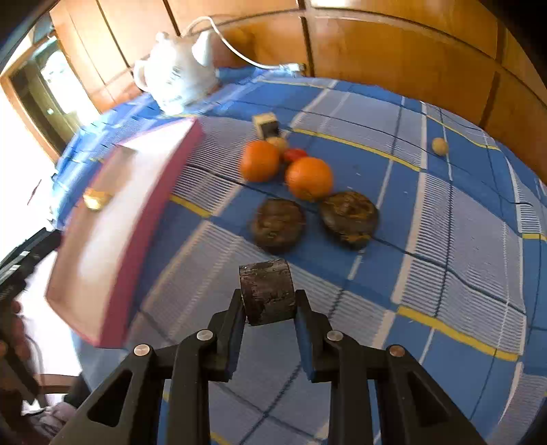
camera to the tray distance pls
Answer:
7 inches
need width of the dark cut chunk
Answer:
1 inch
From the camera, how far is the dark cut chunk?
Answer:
4 inches
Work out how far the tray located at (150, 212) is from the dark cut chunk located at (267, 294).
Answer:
6 inches
